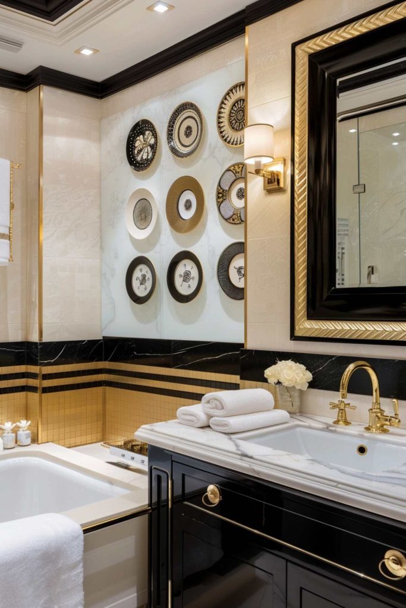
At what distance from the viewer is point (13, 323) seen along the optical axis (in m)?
3.17

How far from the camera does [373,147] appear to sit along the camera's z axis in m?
1.89

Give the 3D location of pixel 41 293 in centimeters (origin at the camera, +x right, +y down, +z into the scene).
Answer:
(-91, -6, 310)

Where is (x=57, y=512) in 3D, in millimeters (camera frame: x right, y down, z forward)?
(-706, 1010, 2662)

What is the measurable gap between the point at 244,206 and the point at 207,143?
52cm

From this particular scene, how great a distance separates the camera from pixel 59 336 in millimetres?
3182

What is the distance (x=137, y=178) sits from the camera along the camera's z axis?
3.10 metres

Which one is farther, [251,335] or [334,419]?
[251,335]

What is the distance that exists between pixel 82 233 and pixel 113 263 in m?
0.27

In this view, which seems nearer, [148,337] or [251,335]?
[251,335]

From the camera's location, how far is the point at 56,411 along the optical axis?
315cm

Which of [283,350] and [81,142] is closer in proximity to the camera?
[283,350]

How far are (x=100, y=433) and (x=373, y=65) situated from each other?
2487 millimetres

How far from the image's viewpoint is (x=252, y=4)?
2.33 meters

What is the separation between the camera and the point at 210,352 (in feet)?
8.71

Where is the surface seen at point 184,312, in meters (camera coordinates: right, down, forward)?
(-0.09, 0.04, 2.81)

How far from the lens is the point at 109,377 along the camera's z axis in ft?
10.8

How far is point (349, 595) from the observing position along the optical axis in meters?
1.27

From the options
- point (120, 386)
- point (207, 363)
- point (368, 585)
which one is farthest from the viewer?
point (120, 386)

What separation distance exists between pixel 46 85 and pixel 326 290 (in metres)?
2.10

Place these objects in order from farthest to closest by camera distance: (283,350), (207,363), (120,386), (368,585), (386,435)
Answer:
(120,386) → (207,363) → (283,350) → (386,435) → (368,585)

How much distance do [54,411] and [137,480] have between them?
0.87 metres

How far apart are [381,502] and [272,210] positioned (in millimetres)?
1320
